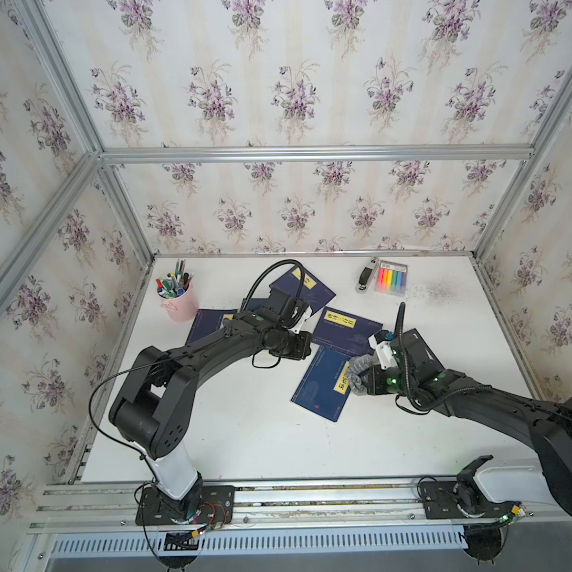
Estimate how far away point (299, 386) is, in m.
0.917
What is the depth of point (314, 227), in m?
1.206
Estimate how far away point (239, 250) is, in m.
1.260
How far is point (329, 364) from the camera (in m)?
0.953
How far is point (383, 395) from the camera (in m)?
0.783
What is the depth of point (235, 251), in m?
1.264
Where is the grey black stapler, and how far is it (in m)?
(365, 280), 1.099 m
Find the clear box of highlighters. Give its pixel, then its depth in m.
(391, 278), 1.159 m
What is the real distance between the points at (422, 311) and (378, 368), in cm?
37.8
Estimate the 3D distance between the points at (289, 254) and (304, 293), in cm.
23.3
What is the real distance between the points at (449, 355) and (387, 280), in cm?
30.7
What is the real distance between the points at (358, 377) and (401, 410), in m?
0.140
